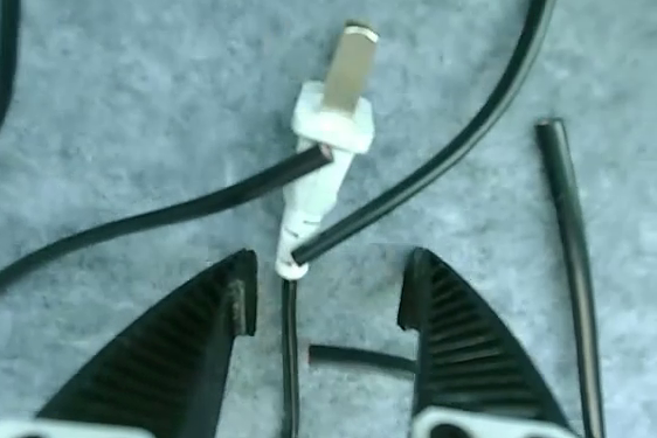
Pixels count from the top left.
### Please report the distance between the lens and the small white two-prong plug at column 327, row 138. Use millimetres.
Estimated at 107 mm.

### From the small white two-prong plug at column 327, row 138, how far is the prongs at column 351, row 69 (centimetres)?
~1.5 cm

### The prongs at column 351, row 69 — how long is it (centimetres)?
around 1.8 cm

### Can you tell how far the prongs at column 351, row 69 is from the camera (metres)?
Its depth is about 0.106 m.

